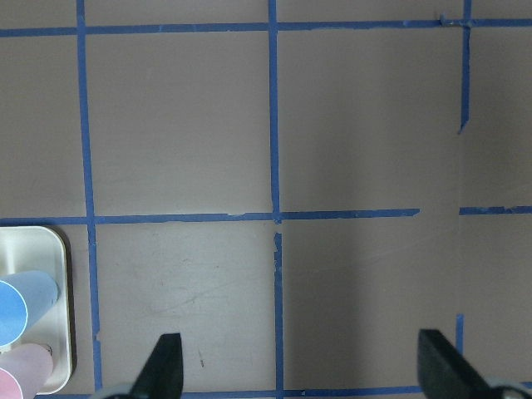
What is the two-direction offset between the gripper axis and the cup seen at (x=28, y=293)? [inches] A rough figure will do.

left 11 inches, down 3 inches

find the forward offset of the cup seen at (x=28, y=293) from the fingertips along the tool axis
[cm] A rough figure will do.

~26 centimeters

